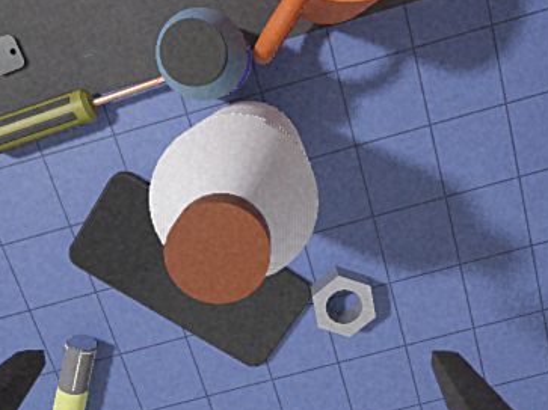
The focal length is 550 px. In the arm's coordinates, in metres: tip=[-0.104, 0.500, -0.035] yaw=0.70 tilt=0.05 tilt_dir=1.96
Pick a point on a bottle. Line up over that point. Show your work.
Bottle: pixel (227, 225)
Where the gripper would land: (247, 281)
Gap right in the picture ≈ -0.004 m
Gap up in the picture ≈ 0.017 m
Picture right, in the arm's axes = (cos(yaw), sin(yaw)) = (cos(0.70), sin(0.70)) = (0.765, 0.644)
Picture up, in the arm's axes = (-sin(yaw), cos(yaw)) = (-0.644, 0.765)
Move = gap right × picture right + gap up × picture up = -0.004 × (0.765, 0.644) + 0.017 × (-0.644, 0.765) = (-0.014, 0.010) m
New position = tip + move = (-0.104, 0.500) + (-0.014, 0.010) = (-0.118, 0.510) m
Distance to move = √((-0.014)² + 0.010²) = 0.017 m
Lined up already (within 0.02 m)? 0.017 < 0.02, so yes
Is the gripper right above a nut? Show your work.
Nut: pixel (343, 317)
Where the gripper would land: (247, 281)
Gap right in the picture ≈ 0.054 m
Gap up in the picture ≈ -0.104 m
Picture right, in the arm's axes = (cos(yaw), sin(yaw)) = (cos(0.70), sin(0.70)) = (0.765, 0.644)
Picture up, in the arm's axes = (-sin(yaw), cos(yaw)) = (-0.644, 0.765)
Move = gap right × picture right + gap up × picture up = 0.054 × (0.765, 0.644) + (-0.104) × (-0.644, 0.765) = (0.108, -0.045) m
New position = tip + move = (-0.104, 0.500) + (0.108, -0.045) = (0.004, 0.455) m
Distance to move = √(0.108² + (-0.045)²) = 0.117 m
Lined up (within 0.02 m)? 0.117 ≥ 0.02, so no
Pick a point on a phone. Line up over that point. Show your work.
Phone: pixel (142, 278)
Where the gripper would land: (247, 281)
Gap right in the picture ≈ -0.082 m
Gap up in the picture ≈ -0.075 m
Picture right, in the arm's axes = (cos(yaw), sin(yaw)) = (cos(0.70), sin(0.70)) = (0.765, 0.644)
Picture up, in the arm's axes = (-sin(yaw), cos(yaw)) = (-0.644, 0.765)
Move = gap right × picture right + gap up × picture up = -0.082 × (0.765, 0.644) + (-0.075) × (-0.644, 0.765) = (-0.014, -0.110) m
New position = tip + move = (-0.104, 0.500) + (-0.014, -0.110) = (-0.118, 0.390) m
Distance to move = √((-0.014)² + (-0.110)²) = 0.111 m
Lined up already (within 0.02 m)? 0.111 ≥ 0.02, so no
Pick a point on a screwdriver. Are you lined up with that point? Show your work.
Screwdriver: pixel (46, 118)
Where the gripper would land: (247, 281)
Gap right in the picture ≈ -0.129 m
Gap up in the picture ≈ 0.033 m
Picture right, in the arm's axes = (cos(yaw), sin(yaw)) = (cos(0.70), sin(0.70)) = (0.765, 0.644)
Picture up, in the arm's axes = (-sin(yaw), cos(yaw)) = (-0.644, 0.765)
Move = gap right × picture right + gap up × picture up = -0.129 × (0.765, 0.644) + 0.033 × (-0.644, 0.765) = (-0.120, -0.058) m
New position = tip + move = (-0.104, 0.500) + (-0.120, -0.058) = (-0.224, 0.442) m
Distance to move = √((-0.120)² + (-0.058)²) = 0.133 m
Lined up (within 0.02 m)? 0.133 ≥ 0.02, so no
